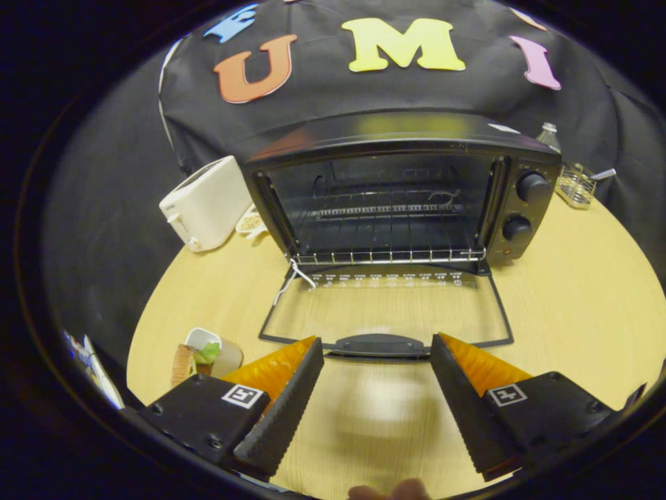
How far does the camera sit from the point at (318, 267) in centimetres? Roughly is fine. Don't use digits.

Thirty-one centimetres.

Given the point at (345, 418) and the point at (456, 124), return the one closer to the camera.

The point at (345, 418).

What distance is there between the point at (456, 124) and the point at (551, 321) in centimetres? Roughly is fine. Don't use digits.

Twenty-nine centimetres.

What's the camera's distance to the point at (551, 321) in centimetres? Roughly is fine. Don't use digits.

Sixteen centimetres.

In terms of depth, which comes first from the camera: the point at (220, 153) or the point at (531, 205)?

The point at (531, 205).

What is the depth value of the point at (514, 163) in centimetres? Roughly is fine. Don't use digits.

Fourteen centimetres.

